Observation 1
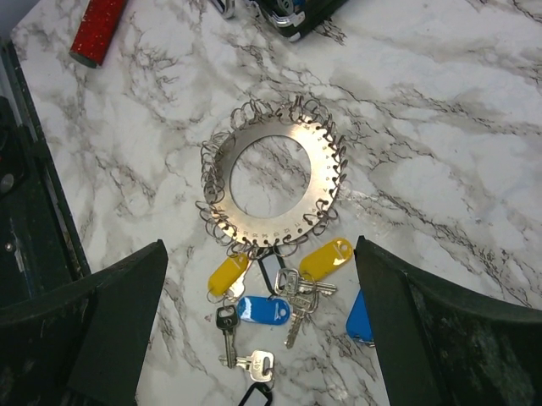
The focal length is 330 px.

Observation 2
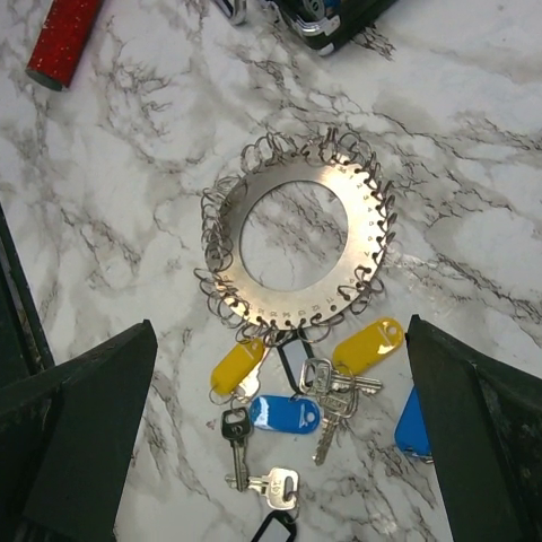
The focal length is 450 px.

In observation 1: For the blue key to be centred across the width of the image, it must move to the left.
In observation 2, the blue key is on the right.
